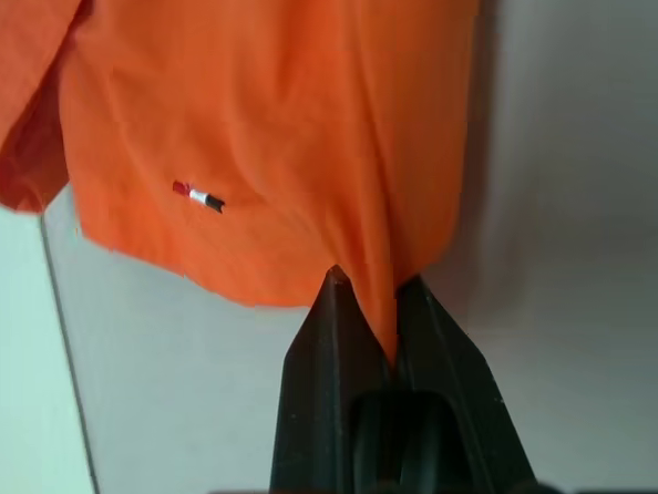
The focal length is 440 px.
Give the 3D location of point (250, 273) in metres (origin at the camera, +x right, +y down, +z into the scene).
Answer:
(-0.026, 0.009, 0.145)

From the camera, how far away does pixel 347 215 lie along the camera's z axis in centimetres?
7.7

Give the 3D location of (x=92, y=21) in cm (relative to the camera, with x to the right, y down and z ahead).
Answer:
(-9.1, -8.7, 16.5)

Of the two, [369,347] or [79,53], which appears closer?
[369,347]

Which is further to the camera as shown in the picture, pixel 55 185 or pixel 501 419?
pixel 55 185

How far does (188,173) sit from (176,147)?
1.2 cm

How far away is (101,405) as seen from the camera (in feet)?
0.91

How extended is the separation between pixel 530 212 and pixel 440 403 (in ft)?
0.18

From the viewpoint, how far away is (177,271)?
0.18 m

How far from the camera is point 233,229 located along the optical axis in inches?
5.56

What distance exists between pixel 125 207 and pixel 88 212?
2.7cm

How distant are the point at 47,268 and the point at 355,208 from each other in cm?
27.4

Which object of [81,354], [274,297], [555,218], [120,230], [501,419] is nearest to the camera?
[501,419]

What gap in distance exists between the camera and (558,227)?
9.5 cm

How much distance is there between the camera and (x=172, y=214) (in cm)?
16.3

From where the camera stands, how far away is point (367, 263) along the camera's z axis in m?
0.07

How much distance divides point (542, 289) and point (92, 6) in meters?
0.19

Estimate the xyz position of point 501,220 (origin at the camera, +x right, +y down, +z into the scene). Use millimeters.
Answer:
(40, -6, 100)

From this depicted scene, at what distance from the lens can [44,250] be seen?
0.28 metres

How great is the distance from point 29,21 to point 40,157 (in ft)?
0.20

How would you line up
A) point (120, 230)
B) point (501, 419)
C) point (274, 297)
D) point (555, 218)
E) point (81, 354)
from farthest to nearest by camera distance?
1. point (81, 354)
2. point (120, 230)
3. point (274, 297)
4. point (555, 218)
5. point (501, 419)

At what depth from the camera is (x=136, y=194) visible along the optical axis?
0.18m
